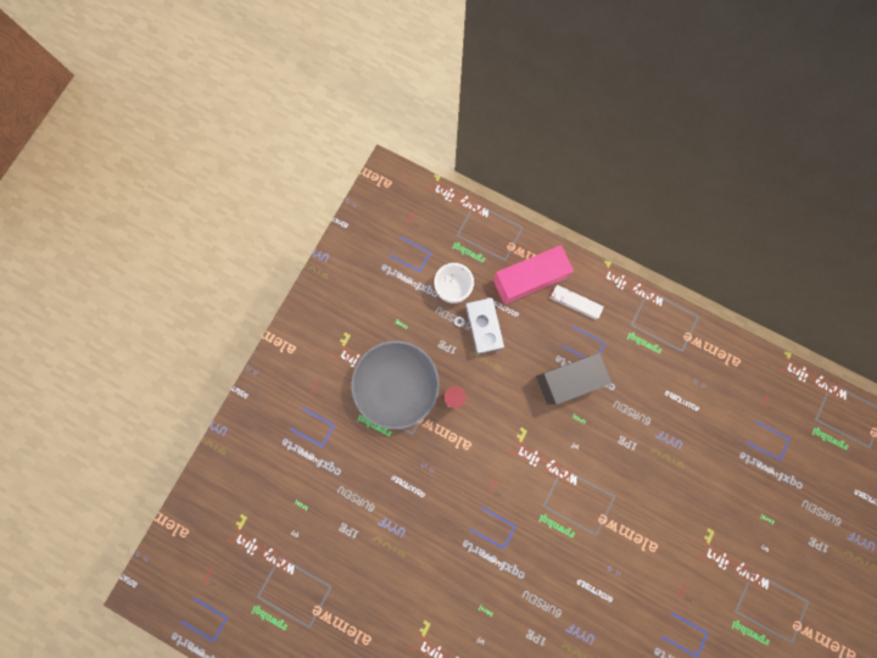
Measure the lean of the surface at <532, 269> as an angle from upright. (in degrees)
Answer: 90°
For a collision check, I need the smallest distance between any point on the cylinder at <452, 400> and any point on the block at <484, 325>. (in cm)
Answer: 6 centimetres
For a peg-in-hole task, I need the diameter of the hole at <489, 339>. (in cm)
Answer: 2 centimetres
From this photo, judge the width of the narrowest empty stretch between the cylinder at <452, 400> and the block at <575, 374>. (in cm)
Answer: 11 centimetres
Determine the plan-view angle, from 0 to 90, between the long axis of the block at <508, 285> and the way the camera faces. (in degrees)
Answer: 67°
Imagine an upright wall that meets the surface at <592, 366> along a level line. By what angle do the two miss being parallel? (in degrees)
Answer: 90°
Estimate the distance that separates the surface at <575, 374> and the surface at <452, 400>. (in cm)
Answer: 17 centimetres
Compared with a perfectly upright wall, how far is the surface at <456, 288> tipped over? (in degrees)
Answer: 90°
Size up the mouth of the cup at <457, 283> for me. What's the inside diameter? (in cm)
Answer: 5 centimetres
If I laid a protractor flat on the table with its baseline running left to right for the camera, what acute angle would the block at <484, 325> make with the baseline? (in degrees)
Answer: 78°
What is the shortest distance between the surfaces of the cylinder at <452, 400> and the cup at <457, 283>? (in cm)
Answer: 12 centimetres
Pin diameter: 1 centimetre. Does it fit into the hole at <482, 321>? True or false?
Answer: True
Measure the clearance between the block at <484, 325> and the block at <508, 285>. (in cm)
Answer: 2 centimetres
